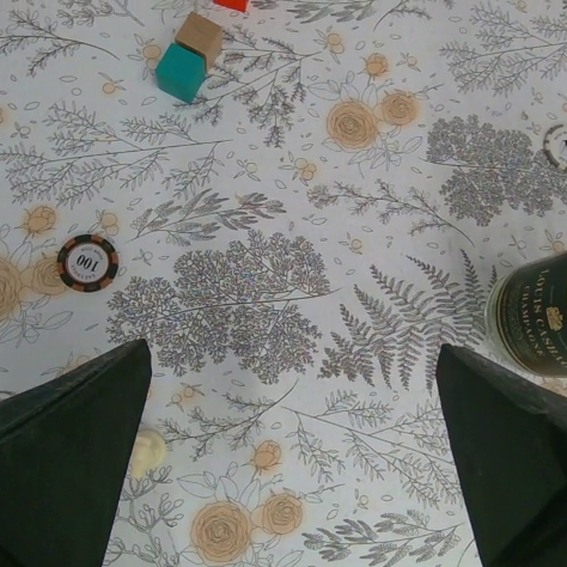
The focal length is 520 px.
Forward distance along the approach axis, fingertips to the teal cube seen at (180, 72)?
about 0.259 metres
Forward distance along the approach axis, fingertips to the round token seen at (87, 256)?
about 0.158 metres
Quick one: lateral offset from the jaws to the round token seen at (87, 256)?
0.141 metres left
Where is the teal cube seen at (180, 72) left-right relative to the gripper fingers, and how far?
0.080 metres left
